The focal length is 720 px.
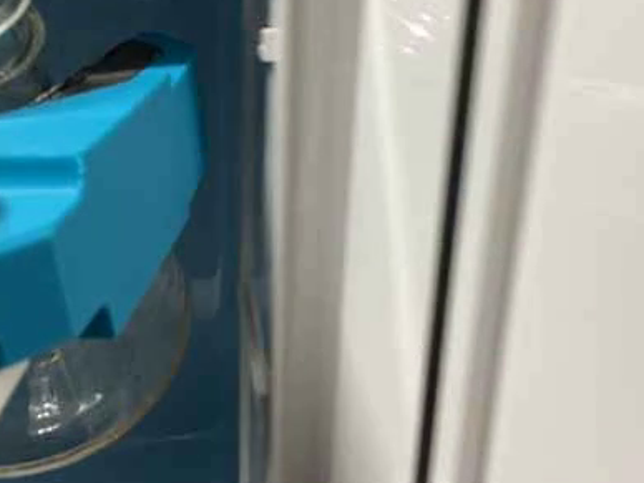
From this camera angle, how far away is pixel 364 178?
0.473 ft

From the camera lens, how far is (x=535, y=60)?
10.7 centimetres

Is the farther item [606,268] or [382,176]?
[382,176]

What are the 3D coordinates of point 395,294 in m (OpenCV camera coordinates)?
(0.015, 0.010, 0.142)

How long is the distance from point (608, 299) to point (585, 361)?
12 millimetres

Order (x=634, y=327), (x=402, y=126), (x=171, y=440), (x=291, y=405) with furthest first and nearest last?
(x=171, y=440) > (x=291, y=405) > (x=402, y=126) > (x=634, y=327)

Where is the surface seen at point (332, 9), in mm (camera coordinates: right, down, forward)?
(2, -46, 139)

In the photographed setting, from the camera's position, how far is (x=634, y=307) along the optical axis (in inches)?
4.05

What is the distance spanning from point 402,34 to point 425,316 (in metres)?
0.052

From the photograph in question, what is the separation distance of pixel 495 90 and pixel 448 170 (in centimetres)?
1.7

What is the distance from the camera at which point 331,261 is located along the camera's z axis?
0.524 feet

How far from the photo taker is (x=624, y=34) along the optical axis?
9.5cm

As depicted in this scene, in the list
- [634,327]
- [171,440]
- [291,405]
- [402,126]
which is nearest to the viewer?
[634,327]

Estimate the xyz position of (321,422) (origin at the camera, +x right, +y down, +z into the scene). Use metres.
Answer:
(0.000, 0.043, 0.177)

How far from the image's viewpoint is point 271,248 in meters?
0.169

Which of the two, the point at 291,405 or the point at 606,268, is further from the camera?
the point at 291,405

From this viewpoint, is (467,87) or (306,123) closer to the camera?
(467,87)

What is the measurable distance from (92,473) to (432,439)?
0.297m

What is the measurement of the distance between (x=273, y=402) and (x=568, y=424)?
0.082 meters

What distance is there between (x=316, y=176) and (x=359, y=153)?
1.3 centimetres

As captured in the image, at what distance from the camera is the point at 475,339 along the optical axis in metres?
0.128

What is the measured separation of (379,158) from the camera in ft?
0.455

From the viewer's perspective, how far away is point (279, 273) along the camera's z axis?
0.538 feet
